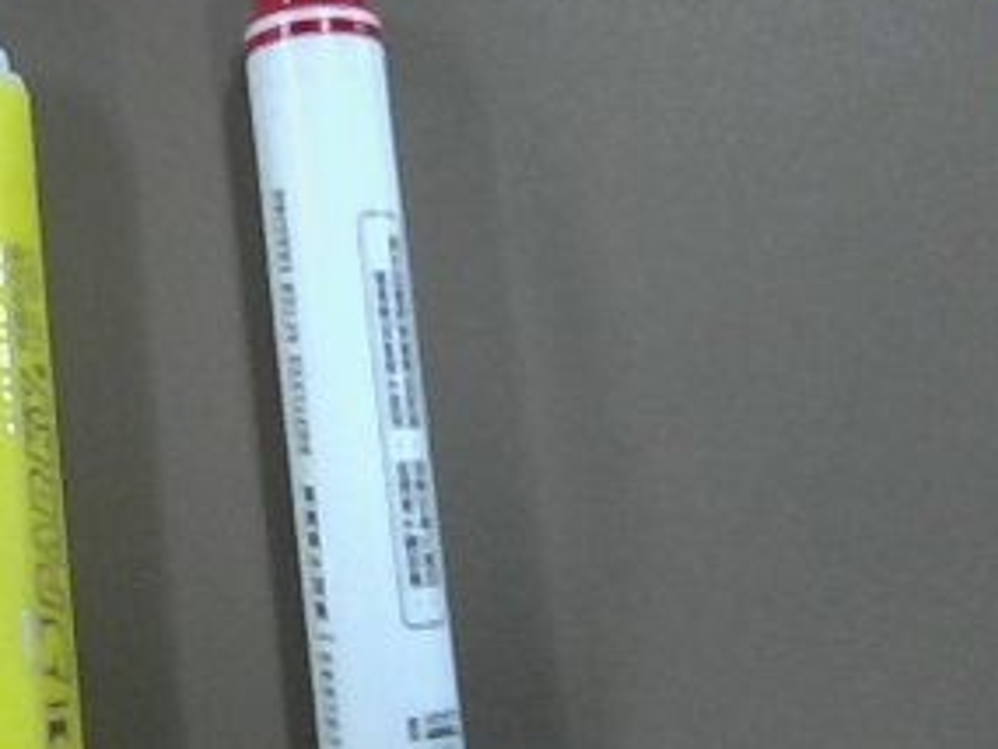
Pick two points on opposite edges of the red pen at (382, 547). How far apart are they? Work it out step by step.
True span ≈ 1.5 cm
Endpoints: (298, 556), (441, 541)
Span in pixels = sqrt((441 - 298)^2 + (556 - 541)^2) = 144 px
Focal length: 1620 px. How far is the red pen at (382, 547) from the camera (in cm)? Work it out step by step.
Depth = focal length * true span / span in pixels = 1620 * 1.5 / 144 = 16.9 cm
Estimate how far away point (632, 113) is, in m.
0.185
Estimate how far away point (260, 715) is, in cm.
17.4
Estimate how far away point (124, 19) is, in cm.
18.7
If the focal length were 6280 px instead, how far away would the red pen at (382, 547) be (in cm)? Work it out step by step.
Depth = focal length * true span / span in pixels = 6280 * 1.5 / 144 = 65.4 cm
